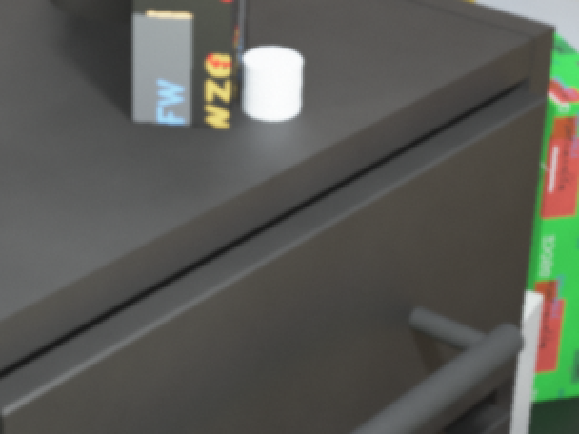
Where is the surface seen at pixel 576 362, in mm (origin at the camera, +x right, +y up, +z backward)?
(144, -73, -907)

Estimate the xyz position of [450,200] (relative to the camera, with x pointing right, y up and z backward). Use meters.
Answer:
(0.052, 0.005, -0.581)

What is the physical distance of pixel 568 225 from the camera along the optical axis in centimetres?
86.5

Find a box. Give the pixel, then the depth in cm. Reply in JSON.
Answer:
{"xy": [191, 19], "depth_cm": 52.6}

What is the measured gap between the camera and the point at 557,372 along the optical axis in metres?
0.906

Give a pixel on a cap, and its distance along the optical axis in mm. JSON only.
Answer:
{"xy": [271, 84], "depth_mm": 544}

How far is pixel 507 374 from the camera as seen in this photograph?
660 mm

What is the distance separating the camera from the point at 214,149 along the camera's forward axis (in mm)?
530

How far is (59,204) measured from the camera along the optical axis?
495 mm

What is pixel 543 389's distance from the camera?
2.981 feet

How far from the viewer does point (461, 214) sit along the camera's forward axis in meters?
0.590

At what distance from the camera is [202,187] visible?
0.508 m
